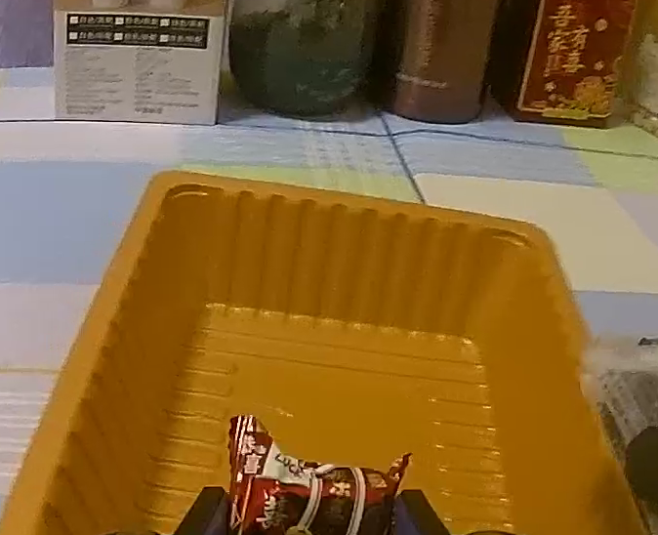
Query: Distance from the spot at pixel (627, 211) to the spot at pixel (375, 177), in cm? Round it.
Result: about 21 centimetres
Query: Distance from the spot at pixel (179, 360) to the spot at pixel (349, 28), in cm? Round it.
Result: about 35 centimetres
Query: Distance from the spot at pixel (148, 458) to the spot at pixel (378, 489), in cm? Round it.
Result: about 17 centimetres
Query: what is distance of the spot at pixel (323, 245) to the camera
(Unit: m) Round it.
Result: about 0.38 metres
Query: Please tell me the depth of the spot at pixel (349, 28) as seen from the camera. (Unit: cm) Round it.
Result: about 58 centimetres
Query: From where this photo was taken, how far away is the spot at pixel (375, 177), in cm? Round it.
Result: about 54 centimetres
